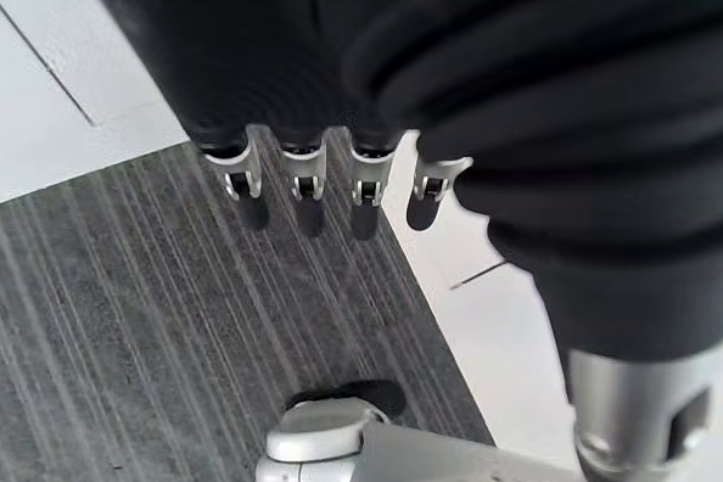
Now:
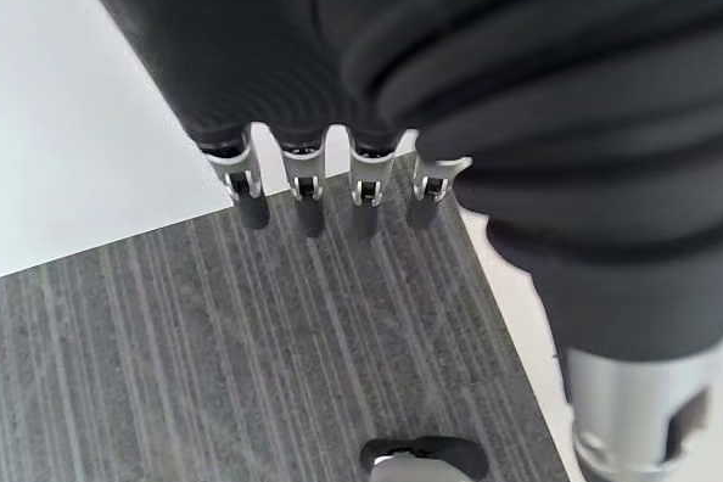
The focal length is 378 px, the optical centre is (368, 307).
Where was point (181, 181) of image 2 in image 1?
[48, 137]
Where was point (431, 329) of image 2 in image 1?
[343, 279]
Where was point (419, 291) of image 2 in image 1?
[329, 245]
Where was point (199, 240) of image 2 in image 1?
[78, 204]
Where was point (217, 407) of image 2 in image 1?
[124, 385]
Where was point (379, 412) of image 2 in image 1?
[301, 366]
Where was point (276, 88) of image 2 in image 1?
on the gripper
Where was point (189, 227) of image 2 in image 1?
[64, 190]
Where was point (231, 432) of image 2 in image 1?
[145, 409]
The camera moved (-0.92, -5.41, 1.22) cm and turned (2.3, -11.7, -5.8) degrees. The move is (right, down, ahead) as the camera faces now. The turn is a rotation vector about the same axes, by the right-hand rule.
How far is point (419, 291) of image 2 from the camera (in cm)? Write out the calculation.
Match in image 1: (329, 245)
Lens distortion: small
Without the rotation = (329, 245) rotated by (-2.3, 11.7, 5.8) degrees = (412, 261)
Shift in y = 261 - 291 = -30 px
Pixels from centre = 261 - 307 = -46 px
Depth = (focal length × move down - pixels from centre × move ahead) / shift = (378 × (-5.41) - (-46) × 1.22) / (-30) = (-2044.98 - (-56.12)) / (-30) = -1988.86 / (-30) = 66.3 cm
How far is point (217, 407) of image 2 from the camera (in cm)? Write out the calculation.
Match in image 1: (124, 385)
Lens distortion: small
Without the rotation = (124, 385) rotated by (-2.3, 11.7, 5.8) degrees = (214, 373)
Shift in y = 373 - 407 = -34 px
Pixels from centre = 373 - 307 = 66 px
Depth = (focal length × move down - pixels from centre × move ahead) / shift = (378 × (-5.41) - 66 × 1.22) / (-34) = (-2044.98 - 80.52) / (-34) = -2125.5 / (-34) = 62.5 cm
